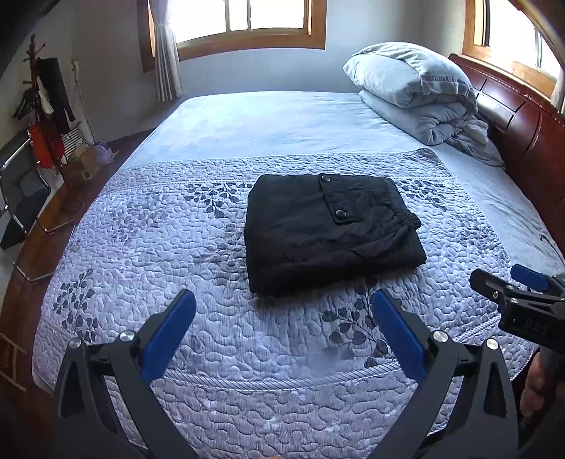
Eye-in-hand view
> What distance separates the quilted bedspread located at (177, 247) from the camera? (Unit: inches)
16.0 in
> Depth check: is point (330, 416) in front of point (101, 238) from the camera's point of view?
Yes
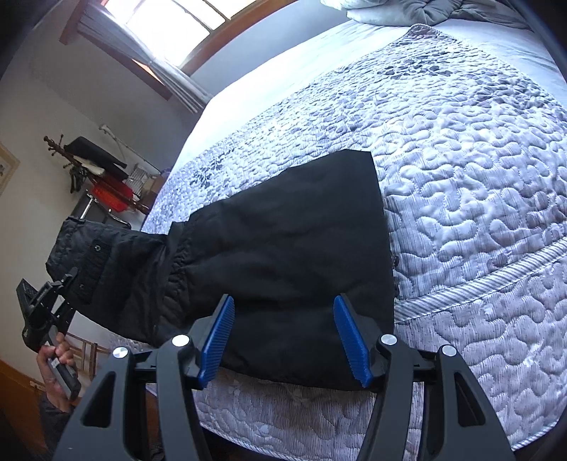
> What distance separates point (132, 106) from the camera? (Unit: inches)
64.1 in
> Depth check: is point (200, 406) in front of point (145, 214) from the camera's point of view?
Yes
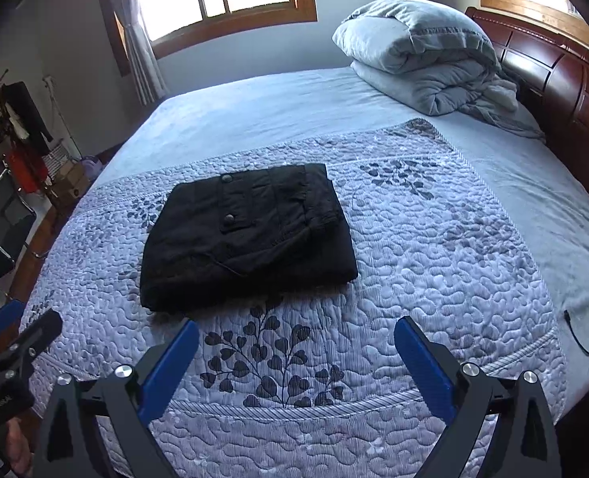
> What distance separates the leaf-patterned quilt located at (417, 257) from the camera? (Unit: inches)
13.6 in
> Depth check: is point (213, 343) in front of point (150, 188) from the camera's point of view?
Yes
